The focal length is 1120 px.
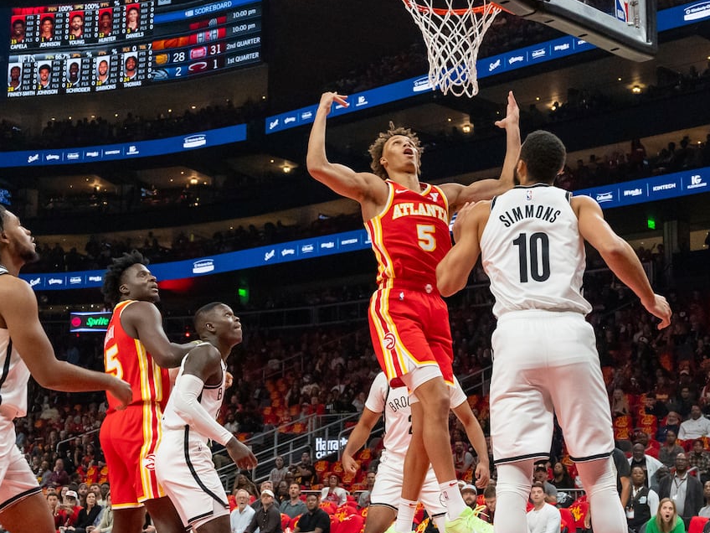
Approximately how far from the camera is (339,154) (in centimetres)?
2902

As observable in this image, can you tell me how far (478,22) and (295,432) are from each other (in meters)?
14.9

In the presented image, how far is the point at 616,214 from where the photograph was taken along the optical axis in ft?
73.6

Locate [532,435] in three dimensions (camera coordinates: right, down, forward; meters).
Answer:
(0.70, 0.67, 4.36)

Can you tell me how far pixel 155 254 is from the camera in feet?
99.9

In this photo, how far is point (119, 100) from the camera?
34274mm

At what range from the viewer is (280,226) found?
27868 millimetres

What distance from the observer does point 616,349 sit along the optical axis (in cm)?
2061

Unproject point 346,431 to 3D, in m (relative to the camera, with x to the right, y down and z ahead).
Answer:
(-0.16, 3.06, 20.73)

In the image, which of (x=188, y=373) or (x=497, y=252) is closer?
(x=497, y=252)

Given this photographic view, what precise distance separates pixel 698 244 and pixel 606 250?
882 inches

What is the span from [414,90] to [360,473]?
1015 centimetres

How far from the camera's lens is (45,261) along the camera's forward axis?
104 ft

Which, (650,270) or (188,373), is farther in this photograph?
(650,270)

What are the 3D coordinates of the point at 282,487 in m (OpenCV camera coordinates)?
(-0.99, 3.01, 15.21)

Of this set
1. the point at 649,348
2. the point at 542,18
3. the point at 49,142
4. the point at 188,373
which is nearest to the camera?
the point at 188,373

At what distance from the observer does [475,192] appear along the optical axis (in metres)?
6.37

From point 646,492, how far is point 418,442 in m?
6.26

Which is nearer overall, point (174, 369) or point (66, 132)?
point (174, 369)

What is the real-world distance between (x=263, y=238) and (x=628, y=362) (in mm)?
10959

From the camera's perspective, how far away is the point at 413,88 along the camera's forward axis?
2512 cm

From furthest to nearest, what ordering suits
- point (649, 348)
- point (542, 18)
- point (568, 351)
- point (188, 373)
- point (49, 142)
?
point (49, 142)
point (649, 348)
point (542, 18)
point (188, 373)
point (568, 351)

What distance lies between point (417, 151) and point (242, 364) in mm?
22191
